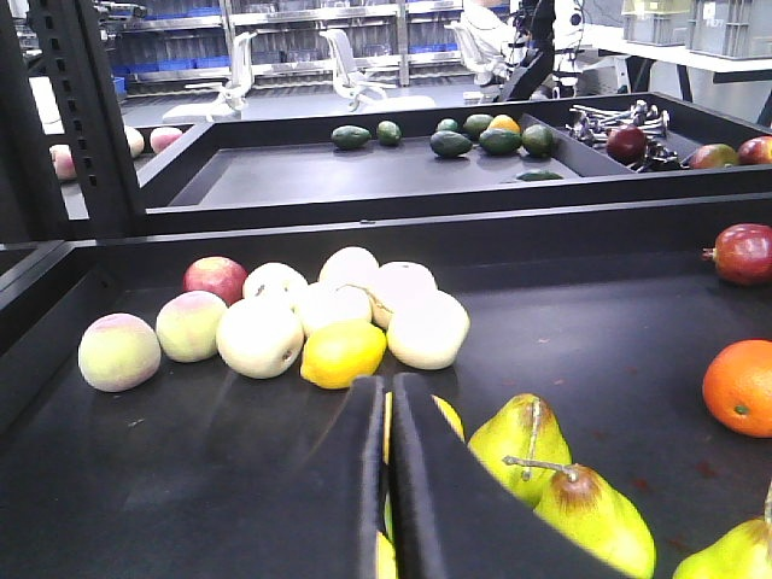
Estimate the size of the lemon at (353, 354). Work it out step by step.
True span ≈ 7.9 cm
Opposite edges: (303, 354), (382, 354)
Apparent span = 382 - 303 = 79 px
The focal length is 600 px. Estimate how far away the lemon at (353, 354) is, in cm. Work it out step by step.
Depth = focal length × true span / apparent span = 600 × 7.9 / 79 = 60.0 cm
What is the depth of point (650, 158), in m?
1.175
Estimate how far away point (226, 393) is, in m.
0.605
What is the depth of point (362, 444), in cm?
8.8
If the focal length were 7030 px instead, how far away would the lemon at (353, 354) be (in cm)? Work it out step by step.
Depth = focal length × true span / apparent span = 7030 × 7.9 / 79 = 703.0 cm
